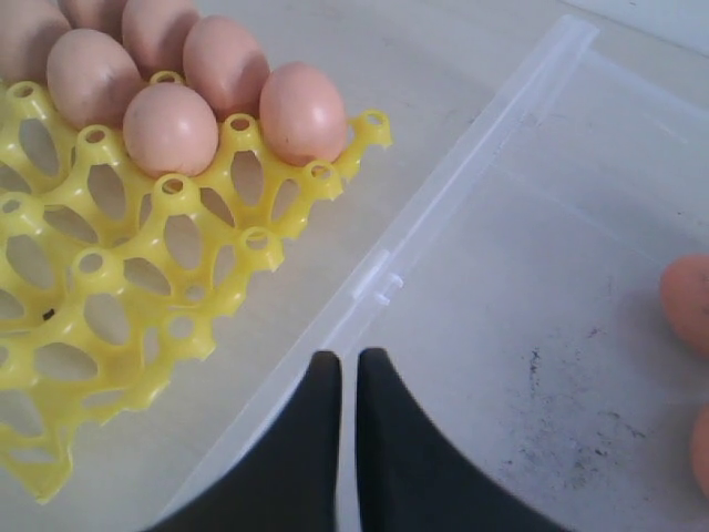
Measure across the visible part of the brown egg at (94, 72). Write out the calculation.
Physical span ≈ 4.4 cm
Opposite edges: (67, 120), (113, 40)
Span in pixels = sqrt((113 - 67)^2 + (120 - 40)^2) = 92 px
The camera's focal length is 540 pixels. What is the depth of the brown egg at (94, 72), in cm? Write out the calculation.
Depth = focal length * physical span / span in pixels = 540 * 4.4 / 92 = 25.8 cm
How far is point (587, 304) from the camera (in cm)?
28.4
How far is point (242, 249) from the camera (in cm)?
24.0
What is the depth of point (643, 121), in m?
0.353
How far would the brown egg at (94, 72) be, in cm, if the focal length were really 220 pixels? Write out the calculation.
Depth = focal length * physical span / span in pixels = 220 * 4.4 / 92 = 10.5 cm
